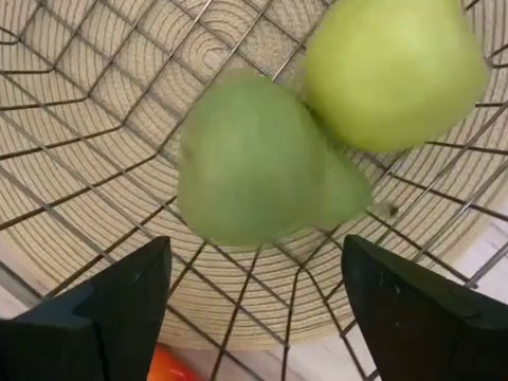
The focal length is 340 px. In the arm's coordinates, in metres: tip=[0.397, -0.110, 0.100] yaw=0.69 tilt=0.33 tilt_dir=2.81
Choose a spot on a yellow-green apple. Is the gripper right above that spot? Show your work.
Yellow-green apple: pixel (393, 69)
Going straight down, the gripper lands at: (270, 210)
Gap right in the picture ≈ 0.046 m
Gap up in the picture ≈ 0.061 m
Picture right, in the arm's axes = (cos(yaw), sin(yaw)) = (cos(0.69), sin(0.69)) = (0.771, 0.637)
Picture up, in the arm's axes = (-sin(yaw), cos(yaw)) = (-0.637, 0.771)
Move = gap right * picture right + gap up * picture up = 0.046 * (0.771, 0.637) + 0.061 * (-0.637, 0.771) = (-0.003, 0.076) m
Goal = tip + move = (0.397, -0.110) + (-0.003, 0.076) = (0.394, -0.034) m
Length of the move = sqrt((-0.003)^2 + 0.076^2) = 0.076 m
Lined up (within 0.02 m)? 0.076 >= 0.02, so no
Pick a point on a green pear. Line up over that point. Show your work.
Green pear: pixel (259, 164)
Going straight down, the gripper lands at: (270, 210)
Gap right in the picture ≈ -0.001 m
Gap up in the picture ≈ 0.027 m
Picture right, in the arm's axes = (cos(yaw), sin(yaw)) = (cos(0.69), sin(0.69)) = (0.771, 0.637)
Picture up, in the arm's axes = (-sin(yaw), cos(yaw)) = (-0.637, 0.771)
Move = gap right * picture right + gap up * picture up = -0.001 * (0.771, 0.637) + 0.027 * (-0.637, 0.771) = (-0.018, 0.020) m
Goal = tip + move = (0.397, -0.110) + (-0.018, 0.020) = (0.379, -0.090) m
Length of the move = sqrt((-0.018)^2 + 0.020^2) = 0.027 m
Already lined up (within 0.02 m)? 0.027 >= 0.02, so no
